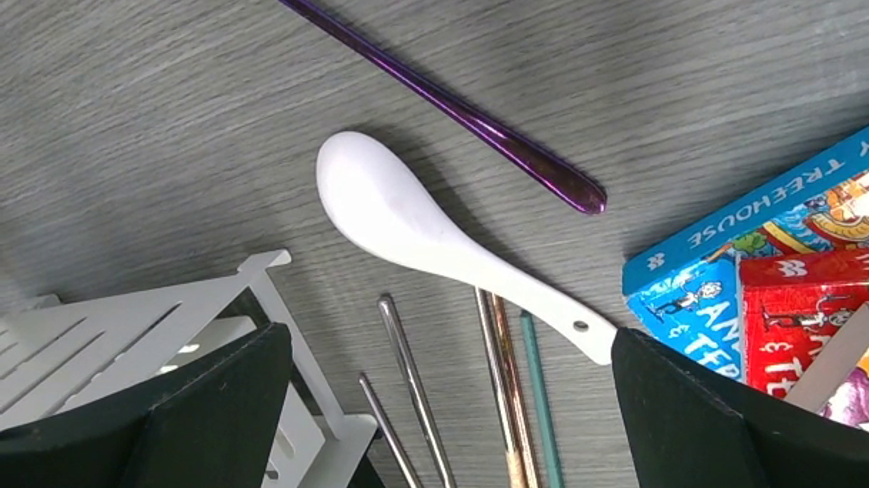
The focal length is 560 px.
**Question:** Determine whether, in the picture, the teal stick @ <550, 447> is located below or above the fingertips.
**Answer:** Below.

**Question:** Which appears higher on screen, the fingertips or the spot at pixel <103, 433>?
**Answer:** The fingertips.

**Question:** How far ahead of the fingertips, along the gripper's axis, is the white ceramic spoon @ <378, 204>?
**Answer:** 6.2 cm.

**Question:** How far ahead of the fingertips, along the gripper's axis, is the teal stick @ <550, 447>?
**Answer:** 2.0 cm.

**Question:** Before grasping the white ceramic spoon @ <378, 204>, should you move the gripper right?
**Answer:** No.

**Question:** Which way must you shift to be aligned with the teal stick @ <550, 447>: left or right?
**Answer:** Right.

